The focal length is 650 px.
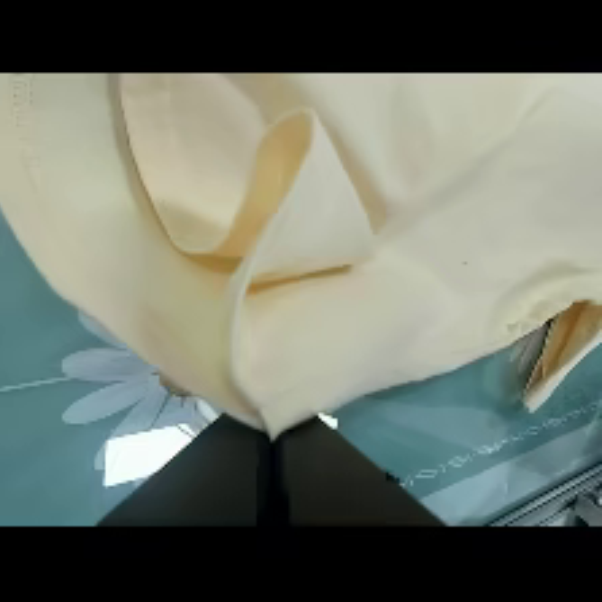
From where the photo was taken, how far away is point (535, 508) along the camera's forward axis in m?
0.57

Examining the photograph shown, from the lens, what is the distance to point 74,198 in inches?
8.73

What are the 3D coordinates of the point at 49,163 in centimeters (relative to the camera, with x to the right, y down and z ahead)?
(-8.4, -4.6, 21.4)

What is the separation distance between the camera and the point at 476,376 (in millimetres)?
447

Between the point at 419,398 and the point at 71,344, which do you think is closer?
the point at 71,344

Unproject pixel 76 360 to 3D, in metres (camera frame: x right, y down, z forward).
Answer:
(-0.086, 0.023, 0.245)

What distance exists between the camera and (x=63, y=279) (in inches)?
8.82

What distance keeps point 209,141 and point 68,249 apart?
6.8 centimetres

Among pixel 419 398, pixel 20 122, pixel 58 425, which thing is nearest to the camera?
pixel 20 122

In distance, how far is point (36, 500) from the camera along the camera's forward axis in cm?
24.9

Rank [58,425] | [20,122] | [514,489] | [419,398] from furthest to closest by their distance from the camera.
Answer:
[514,489], [419,398], [58,425], [20,122]

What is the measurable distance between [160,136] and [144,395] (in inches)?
4.18

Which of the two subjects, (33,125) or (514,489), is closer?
(33,125)

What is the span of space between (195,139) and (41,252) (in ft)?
0.23

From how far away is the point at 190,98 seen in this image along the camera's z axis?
241 mm

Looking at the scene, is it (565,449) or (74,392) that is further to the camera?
(565,449)

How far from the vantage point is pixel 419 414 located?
41.3 cm

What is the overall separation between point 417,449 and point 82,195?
11.13 inches

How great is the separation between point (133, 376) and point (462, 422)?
266mm

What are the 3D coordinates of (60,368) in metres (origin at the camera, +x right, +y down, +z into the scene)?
(-0.091, 0.025, 0.241)

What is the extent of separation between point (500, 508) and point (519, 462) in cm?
4.1

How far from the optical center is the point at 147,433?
0.28 m

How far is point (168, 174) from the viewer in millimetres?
242
